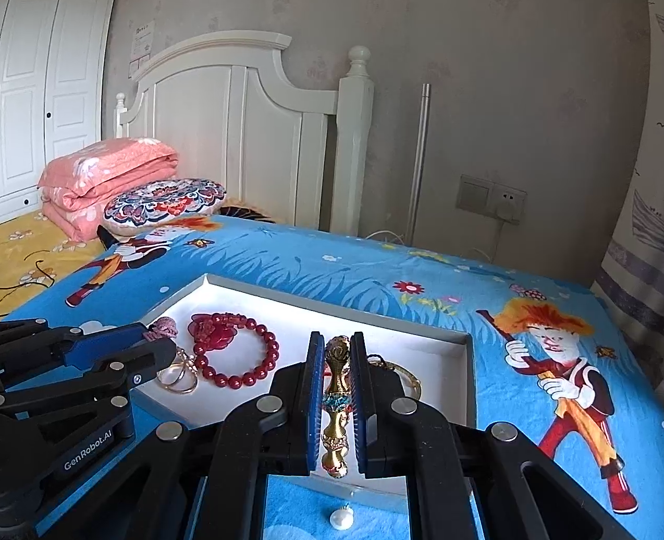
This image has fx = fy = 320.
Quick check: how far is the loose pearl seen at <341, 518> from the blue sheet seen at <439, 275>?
37.2 centimeters
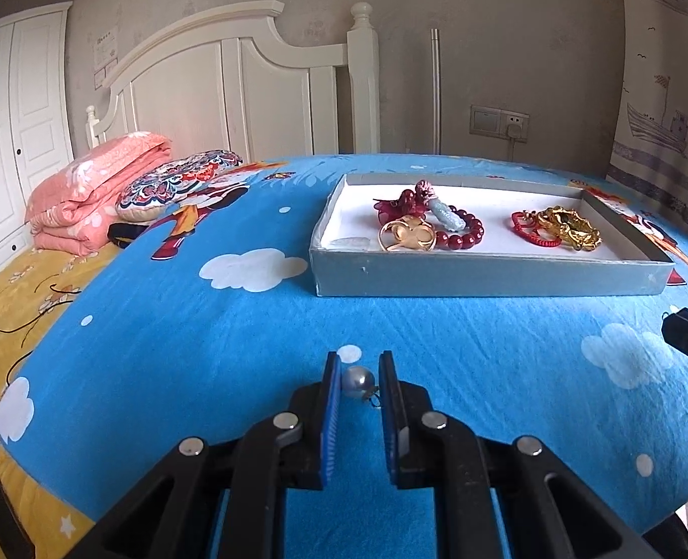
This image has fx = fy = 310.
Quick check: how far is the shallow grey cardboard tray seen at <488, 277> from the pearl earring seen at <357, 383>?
10.5 centimeters
